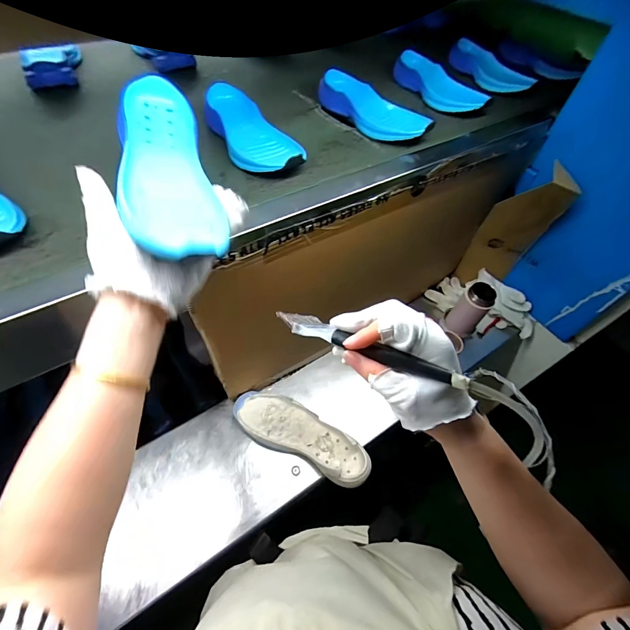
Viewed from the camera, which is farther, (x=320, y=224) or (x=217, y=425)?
(x=217, y=425)

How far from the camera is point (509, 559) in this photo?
11.56 inches

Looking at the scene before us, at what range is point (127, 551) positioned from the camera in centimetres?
56.5

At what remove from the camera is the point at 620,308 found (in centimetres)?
74.9

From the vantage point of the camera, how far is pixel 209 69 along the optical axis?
70.4 centimetres

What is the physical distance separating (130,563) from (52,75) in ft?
2.71

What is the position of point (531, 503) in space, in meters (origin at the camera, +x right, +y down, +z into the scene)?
(0.169, 0.147, 0.265)

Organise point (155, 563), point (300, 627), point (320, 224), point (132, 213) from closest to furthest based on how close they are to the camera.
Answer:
point (300, 627) → point (132, 213) → point (320, 224) → point (155, 563)

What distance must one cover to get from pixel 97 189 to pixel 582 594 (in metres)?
0.51

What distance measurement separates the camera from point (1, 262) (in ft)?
1.18

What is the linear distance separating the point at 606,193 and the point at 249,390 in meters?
0.85

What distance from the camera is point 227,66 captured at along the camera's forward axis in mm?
708

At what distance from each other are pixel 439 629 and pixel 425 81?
31.70 inches

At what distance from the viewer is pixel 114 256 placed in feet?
0.94

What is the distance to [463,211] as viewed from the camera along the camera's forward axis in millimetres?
770

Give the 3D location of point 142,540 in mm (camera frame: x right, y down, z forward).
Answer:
(-294, 384, 578)

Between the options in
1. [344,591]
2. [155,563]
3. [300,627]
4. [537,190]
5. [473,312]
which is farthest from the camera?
[473,312]

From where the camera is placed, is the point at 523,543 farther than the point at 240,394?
No

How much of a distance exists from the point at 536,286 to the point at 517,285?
5.0 centimetres

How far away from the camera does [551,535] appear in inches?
10.16

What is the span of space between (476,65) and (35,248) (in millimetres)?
906

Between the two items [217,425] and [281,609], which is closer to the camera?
[281,609]

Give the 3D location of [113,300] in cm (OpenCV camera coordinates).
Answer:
(-16.7, -1.2, 28.1)
